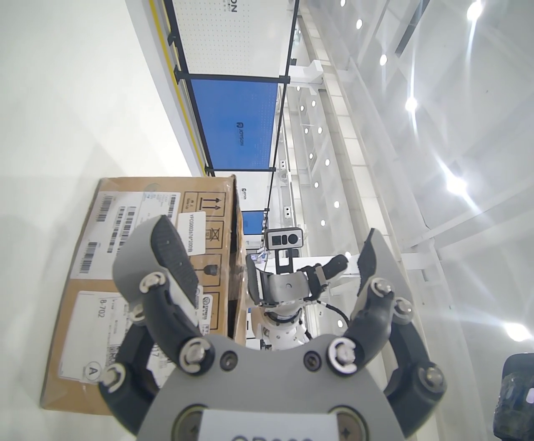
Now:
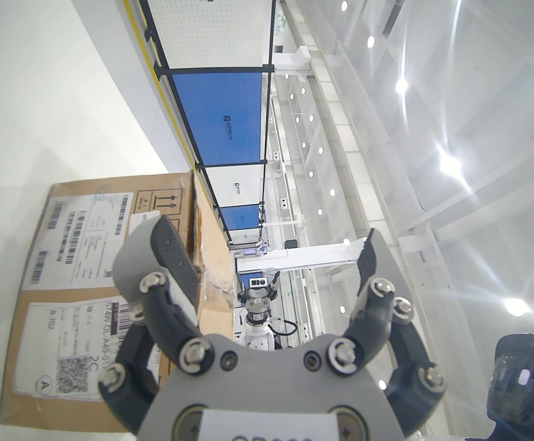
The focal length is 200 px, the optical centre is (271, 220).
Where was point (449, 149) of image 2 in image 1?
[455, 169]
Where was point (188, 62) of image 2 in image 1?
[207, 68]
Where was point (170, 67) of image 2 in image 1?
[190, 71]
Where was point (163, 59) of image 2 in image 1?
[183, 64]
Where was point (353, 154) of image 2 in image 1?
[359, 168]
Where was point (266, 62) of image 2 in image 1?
[282, 73]
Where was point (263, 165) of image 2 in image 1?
[271, 173]
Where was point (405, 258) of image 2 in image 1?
[407, 275]
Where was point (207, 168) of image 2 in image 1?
[216, 172]
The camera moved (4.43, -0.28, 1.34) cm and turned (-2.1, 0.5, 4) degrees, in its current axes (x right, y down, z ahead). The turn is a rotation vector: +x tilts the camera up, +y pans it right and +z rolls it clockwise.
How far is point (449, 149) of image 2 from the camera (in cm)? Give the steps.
Same point in image 1: (455, 169)
Lens distortion: too large to triangulate
Depth by eye ≈ 381.3 cm
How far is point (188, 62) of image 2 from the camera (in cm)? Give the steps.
Same point in image 1: (207, 68)
Lens distortion: too large to triangulate
Depth by eye ≈ 185.9 cm
